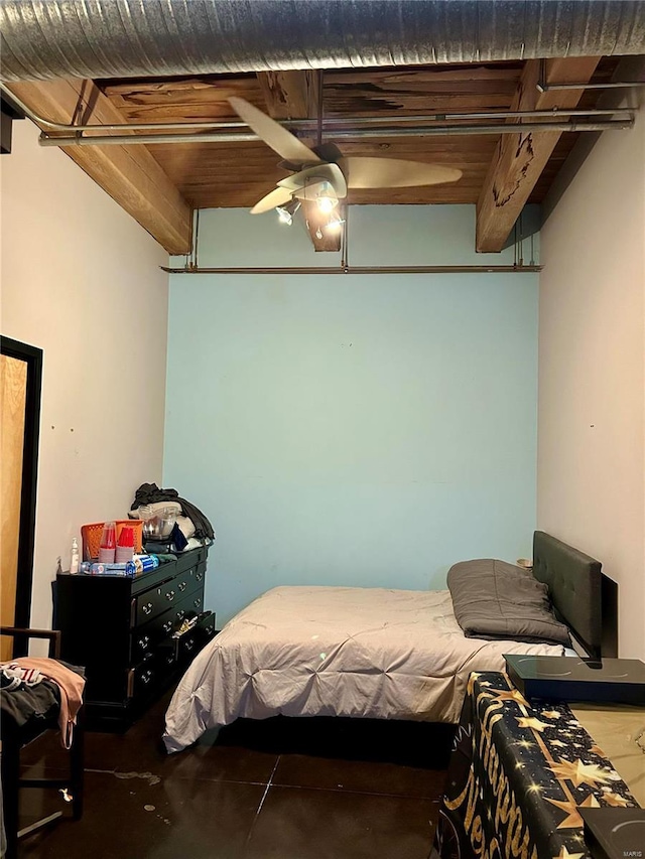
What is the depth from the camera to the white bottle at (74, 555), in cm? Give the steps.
Edges: (75, 537), (74, 573)
Actual size across the line of sight ≈ 20.0 cm
Size in the image = sqrt((75 - 74)^2 + (573 - 537)^2) = 36 px
Focal length ≈ 620 px
Distance from the camera = focal length * actual size / size in the image = 620 * 20.0 / 36 = 344.4 cm
